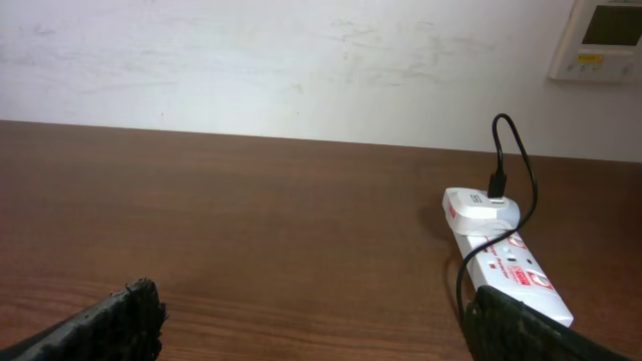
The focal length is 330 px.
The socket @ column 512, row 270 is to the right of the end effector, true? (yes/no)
yes
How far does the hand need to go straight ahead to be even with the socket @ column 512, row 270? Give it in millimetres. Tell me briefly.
About 172 millimetres.
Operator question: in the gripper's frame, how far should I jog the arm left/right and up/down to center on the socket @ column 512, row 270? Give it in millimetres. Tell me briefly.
You'd move 182 millimetres to the right and 133 millimetres down.
